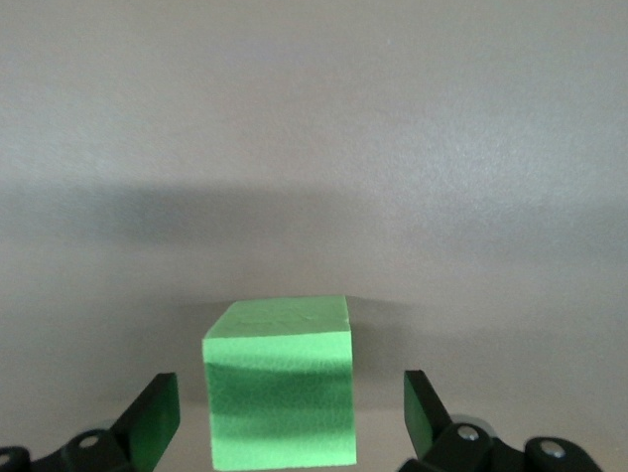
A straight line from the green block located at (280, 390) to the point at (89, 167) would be 6.0 in long.
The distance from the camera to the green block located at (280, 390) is 5.9 in.
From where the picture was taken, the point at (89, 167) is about 8.0 in away.
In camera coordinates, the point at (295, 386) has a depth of 5.9 in.
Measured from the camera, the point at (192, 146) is 7.9 in away.
